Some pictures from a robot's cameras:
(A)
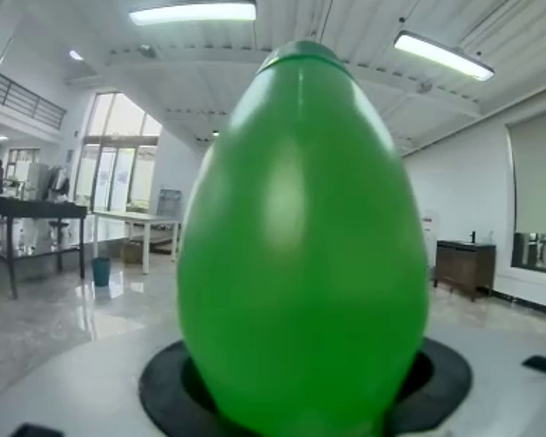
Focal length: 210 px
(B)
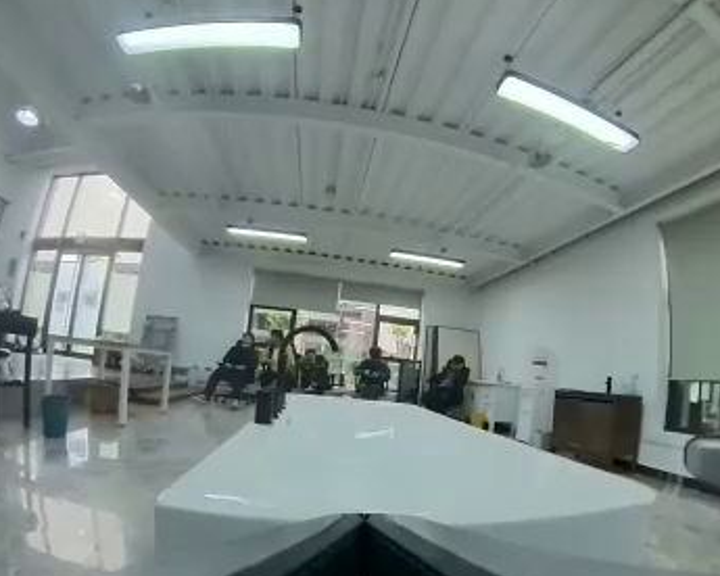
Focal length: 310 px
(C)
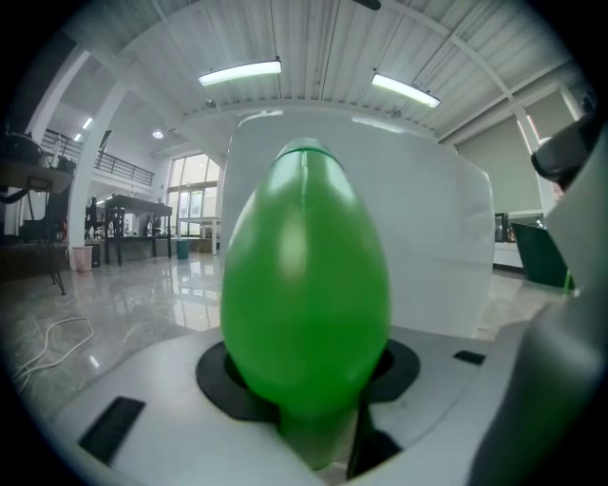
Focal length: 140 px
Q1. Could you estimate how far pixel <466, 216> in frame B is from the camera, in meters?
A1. 4.33

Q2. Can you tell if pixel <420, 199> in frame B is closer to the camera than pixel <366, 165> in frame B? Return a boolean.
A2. false

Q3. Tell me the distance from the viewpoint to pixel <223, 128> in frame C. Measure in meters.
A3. 2.68

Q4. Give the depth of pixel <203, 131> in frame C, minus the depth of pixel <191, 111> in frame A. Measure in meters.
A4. -1.59

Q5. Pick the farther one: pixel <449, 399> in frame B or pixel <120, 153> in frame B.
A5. pixel <449, 399> in frame B

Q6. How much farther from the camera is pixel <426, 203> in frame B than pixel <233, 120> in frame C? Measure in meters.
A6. 1.74

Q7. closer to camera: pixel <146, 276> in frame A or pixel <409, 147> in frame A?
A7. pixel <146, 276> in frame A

